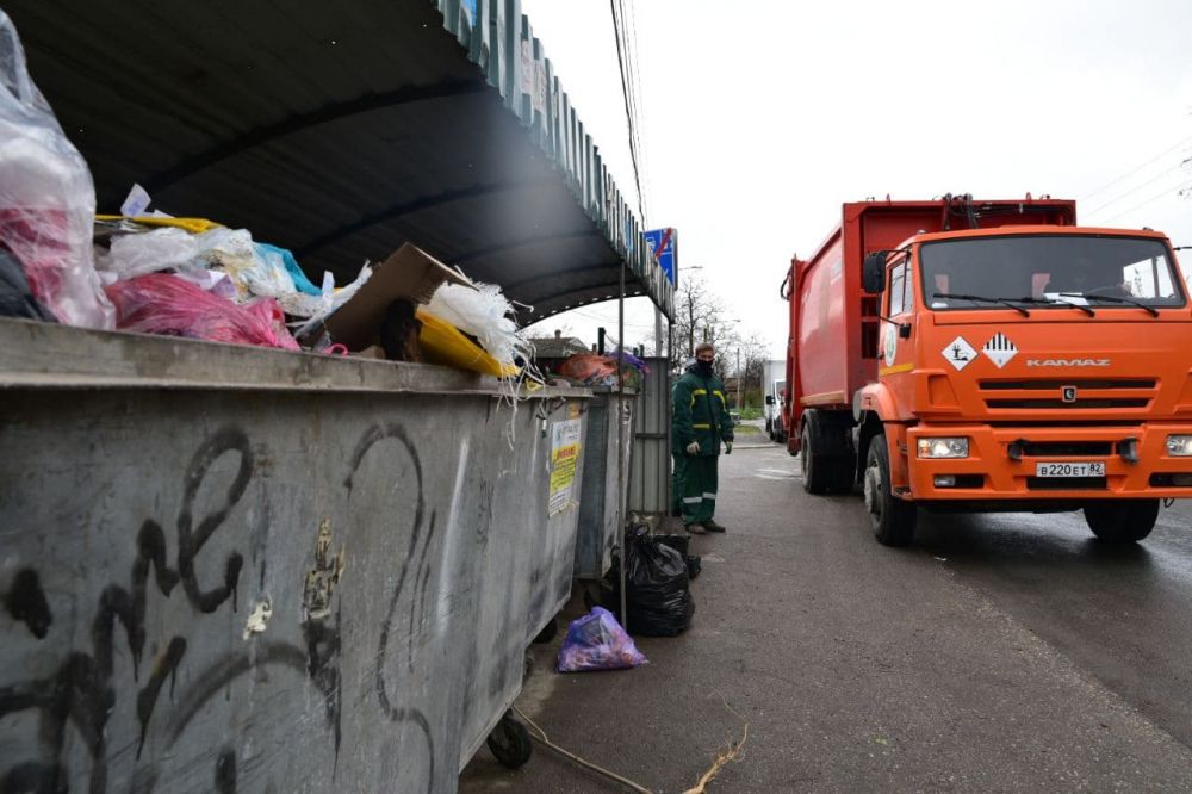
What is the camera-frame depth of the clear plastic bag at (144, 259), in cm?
152.4
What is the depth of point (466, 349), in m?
2.025
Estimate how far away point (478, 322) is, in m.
2.111
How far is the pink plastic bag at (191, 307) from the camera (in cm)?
140.0
